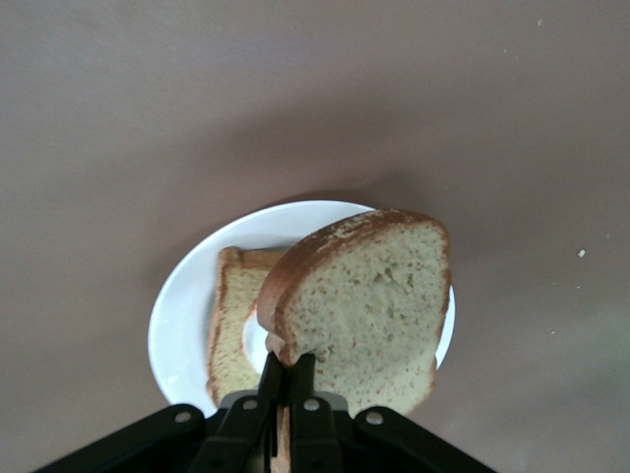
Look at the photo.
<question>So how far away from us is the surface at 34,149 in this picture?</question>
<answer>22.6 cm</answer>
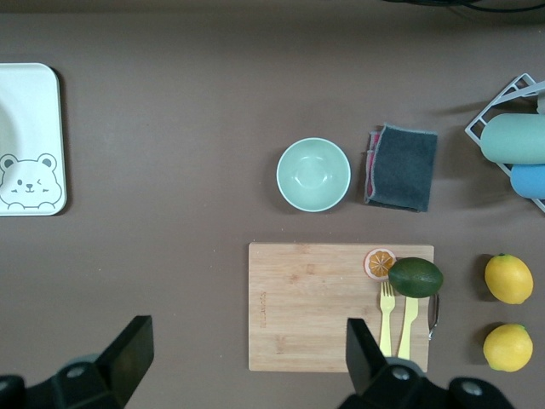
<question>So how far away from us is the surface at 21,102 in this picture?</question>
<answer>57.9 cm</answer>
